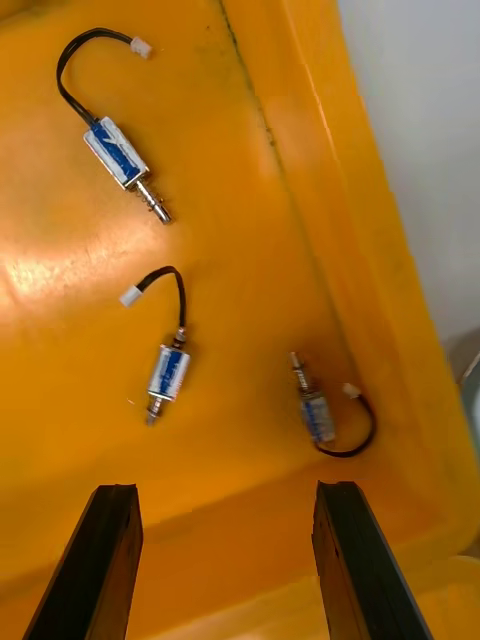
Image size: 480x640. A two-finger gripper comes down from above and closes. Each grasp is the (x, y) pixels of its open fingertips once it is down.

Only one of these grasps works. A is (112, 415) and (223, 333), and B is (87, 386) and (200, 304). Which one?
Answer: A

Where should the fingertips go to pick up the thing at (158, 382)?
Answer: [[132, 374], [199, 391]]

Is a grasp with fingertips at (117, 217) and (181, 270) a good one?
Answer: No

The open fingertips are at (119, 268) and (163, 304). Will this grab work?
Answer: Yes

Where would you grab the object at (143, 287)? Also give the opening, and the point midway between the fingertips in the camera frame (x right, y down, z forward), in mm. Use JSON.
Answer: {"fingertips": [[123, 264], [163, 304]], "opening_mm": 28, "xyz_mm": [-44, -13, 201]}

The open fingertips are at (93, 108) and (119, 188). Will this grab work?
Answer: No

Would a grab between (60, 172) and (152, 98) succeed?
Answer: Yes

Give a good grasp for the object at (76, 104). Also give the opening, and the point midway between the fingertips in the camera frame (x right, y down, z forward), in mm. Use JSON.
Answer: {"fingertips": [[83, 173], [145, 122]], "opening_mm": 38, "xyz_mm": [-56, -78, 187]}

